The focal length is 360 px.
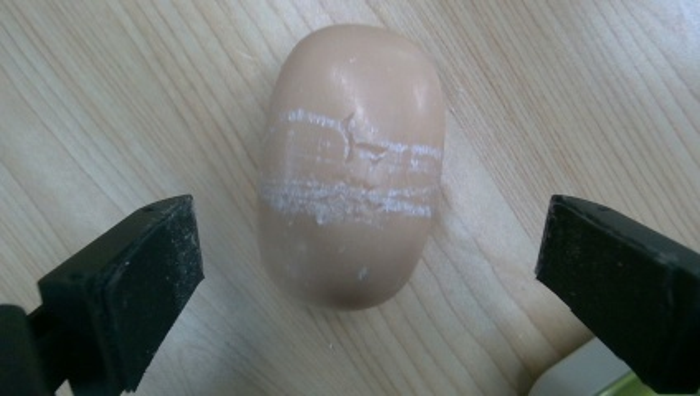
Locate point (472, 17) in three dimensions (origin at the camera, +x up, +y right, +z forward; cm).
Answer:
(6.6, 4.5, 13.0)

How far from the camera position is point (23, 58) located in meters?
0.120

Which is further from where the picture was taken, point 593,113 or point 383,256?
point 593,113

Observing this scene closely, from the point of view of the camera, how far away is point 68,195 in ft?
0.407

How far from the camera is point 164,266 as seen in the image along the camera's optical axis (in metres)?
0.074

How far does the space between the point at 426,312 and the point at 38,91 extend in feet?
0.517

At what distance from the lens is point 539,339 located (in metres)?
0.141

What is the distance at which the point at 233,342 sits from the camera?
13.2 centimetres

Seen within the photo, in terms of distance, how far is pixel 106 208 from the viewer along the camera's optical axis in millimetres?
125

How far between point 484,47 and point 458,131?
0.106ft

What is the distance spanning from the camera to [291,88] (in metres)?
0.104

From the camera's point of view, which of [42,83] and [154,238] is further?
[42,83]

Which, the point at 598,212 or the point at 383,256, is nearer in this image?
the point at 598,212

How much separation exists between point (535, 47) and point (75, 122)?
16.7 cm

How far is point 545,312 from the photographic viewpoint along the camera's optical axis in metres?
0.141

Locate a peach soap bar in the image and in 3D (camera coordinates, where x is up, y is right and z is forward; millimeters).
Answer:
(350, 165), at (9, 0, 103)

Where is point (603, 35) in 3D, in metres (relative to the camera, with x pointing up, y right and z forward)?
(0.061, 0.096, 0.134)

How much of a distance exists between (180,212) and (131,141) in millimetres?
62
